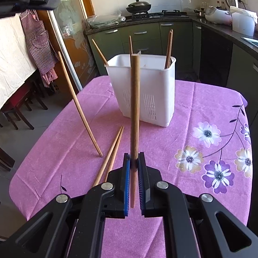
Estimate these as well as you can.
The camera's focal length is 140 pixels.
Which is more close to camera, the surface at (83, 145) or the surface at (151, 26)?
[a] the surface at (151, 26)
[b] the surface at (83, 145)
b
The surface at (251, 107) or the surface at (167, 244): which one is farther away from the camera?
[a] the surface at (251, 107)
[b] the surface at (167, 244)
a
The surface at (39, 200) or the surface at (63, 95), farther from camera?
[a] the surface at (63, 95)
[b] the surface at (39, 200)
a
